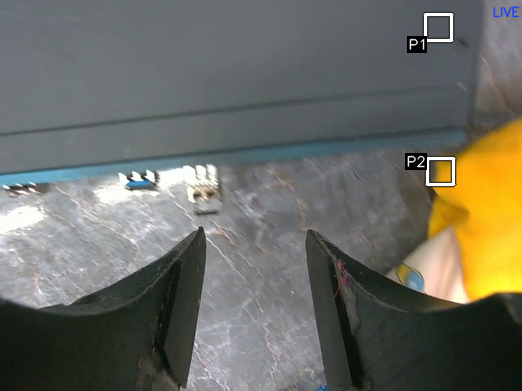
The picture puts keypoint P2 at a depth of 14 cm.
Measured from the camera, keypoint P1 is 11 cm away.
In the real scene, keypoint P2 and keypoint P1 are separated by 6 cm, point to point.
